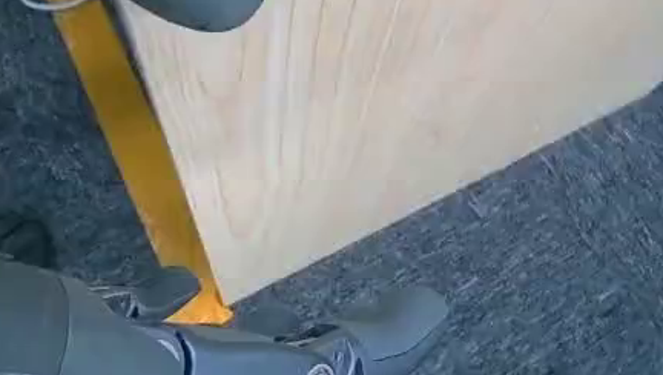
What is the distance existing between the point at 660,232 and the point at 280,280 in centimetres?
39.1

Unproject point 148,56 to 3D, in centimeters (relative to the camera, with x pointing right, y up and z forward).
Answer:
(-6.0, 4.2, 20.8)

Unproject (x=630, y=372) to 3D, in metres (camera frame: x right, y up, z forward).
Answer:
(0.280, -0.173, 0.668)

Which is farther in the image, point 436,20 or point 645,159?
point 645,159

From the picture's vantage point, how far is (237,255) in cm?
48.8

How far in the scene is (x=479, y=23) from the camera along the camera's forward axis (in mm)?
322

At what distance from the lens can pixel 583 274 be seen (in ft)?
2.259

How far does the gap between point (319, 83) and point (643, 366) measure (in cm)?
52.8

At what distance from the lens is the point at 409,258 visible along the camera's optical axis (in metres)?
0.672

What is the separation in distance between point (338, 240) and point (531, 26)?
1.004 ft

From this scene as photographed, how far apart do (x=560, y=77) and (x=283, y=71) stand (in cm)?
29.9

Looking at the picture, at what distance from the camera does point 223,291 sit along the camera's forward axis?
57.2 cm

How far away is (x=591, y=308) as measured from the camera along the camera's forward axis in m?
0.680

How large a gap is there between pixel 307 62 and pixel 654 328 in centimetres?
55.7

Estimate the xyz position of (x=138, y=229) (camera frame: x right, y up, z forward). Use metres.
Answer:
(-0.190, -0.041, 0.644)

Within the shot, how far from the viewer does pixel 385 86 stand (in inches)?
13.20

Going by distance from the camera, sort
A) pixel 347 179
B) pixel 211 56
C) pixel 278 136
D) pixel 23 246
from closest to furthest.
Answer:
pixel 211 56, pixel 278 136, pixel 347 179, pixel 23 246

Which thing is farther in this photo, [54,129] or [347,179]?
[54,129]

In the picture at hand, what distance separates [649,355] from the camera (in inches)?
26.55

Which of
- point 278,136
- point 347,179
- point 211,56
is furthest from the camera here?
point 347,179

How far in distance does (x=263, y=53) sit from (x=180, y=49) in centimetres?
3.7

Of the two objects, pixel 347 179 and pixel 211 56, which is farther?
pixel 347 179

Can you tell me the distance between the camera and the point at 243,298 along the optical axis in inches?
25.18
